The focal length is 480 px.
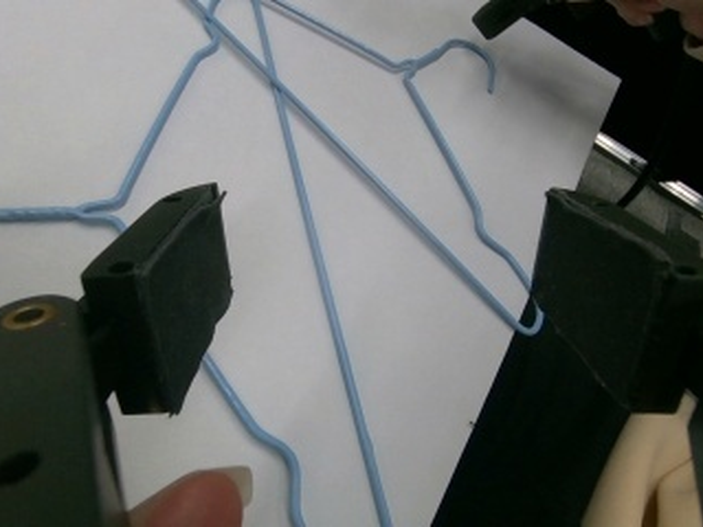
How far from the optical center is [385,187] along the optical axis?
0.305 metres

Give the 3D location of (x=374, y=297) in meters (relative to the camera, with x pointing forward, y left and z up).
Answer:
(0.264, -0.013, -0.019)

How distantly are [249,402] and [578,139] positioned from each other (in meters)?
0.341

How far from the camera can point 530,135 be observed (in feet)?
1.247

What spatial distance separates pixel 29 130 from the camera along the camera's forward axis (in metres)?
0.251

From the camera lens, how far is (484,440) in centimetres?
30.0

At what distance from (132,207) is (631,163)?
1.406 meters

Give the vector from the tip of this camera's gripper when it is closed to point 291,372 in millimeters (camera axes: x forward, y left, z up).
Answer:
(122, 35, -57)

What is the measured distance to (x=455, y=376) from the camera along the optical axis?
0.255 meters

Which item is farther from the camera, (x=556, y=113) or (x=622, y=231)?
(x=556, y=113)

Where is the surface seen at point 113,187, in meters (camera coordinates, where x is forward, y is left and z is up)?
(0.250, 0.125, 0.040)

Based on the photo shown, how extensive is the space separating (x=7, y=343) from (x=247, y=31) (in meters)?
0.327

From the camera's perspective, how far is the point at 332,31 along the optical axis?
36.9cm

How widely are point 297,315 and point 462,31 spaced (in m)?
0.325

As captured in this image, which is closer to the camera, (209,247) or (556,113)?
(209,247)

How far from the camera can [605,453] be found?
0.307 meters

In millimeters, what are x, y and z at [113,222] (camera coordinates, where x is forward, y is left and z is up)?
(238, 119, 20)

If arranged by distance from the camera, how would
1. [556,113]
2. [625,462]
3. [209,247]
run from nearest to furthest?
[209,247]
[625,462]
[556,113]

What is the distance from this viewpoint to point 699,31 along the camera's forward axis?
0.328m

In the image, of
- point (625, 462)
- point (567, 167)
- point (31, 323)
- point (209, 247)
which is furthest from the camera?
point (567, 167)

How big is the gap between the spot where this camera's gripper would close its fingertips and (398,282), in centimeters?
16.9

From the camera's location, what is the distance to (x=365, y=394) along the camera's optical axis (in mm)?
235

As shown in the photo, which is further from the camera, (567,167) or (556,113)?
(556,113)

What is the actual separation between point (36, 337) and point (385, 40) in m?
0.378

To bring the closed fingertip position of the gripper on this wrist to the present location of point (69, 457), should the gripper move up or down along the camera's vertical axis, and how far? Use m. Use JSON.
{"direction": "down", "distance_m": 0.025}

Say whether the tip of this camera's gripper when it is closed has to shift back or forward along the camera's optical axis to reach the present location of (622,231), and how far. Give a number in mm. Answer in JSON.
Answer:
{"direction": "back", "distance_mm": 22}

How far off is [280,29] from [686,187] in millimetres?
1371
